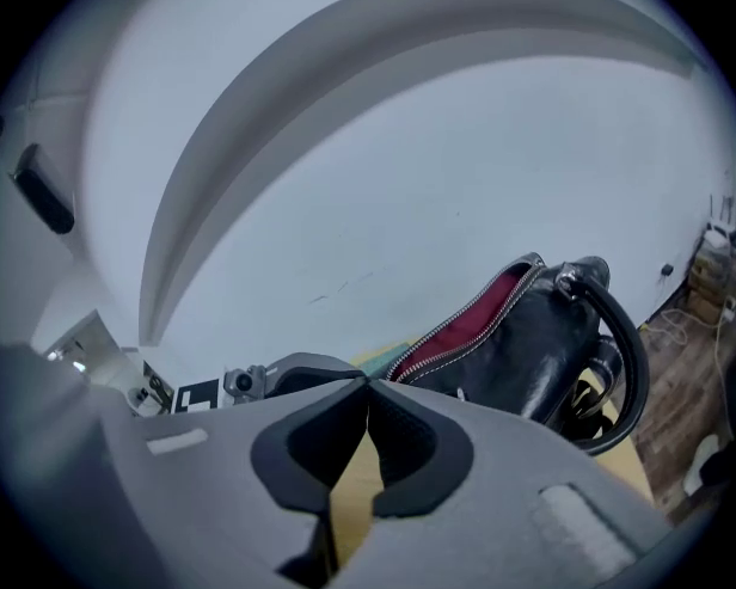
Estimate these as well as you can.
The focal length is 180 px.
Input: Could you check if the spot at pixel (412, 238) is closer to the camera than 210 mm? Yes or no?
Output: No.
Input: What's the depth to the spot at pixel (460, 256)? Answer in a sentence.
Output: Measured from the camera, the spot at pixel (460, 256) is 409 mm away.
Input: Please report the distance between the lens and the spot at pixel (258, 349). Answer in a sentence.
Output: The range from the camera to the spot at pixel (258, 349) is 733 mm.
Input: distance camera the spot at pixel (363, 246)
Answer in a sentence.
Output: The distance between the camera and the spot at pixel (363, 246) comes out to 435 mm.
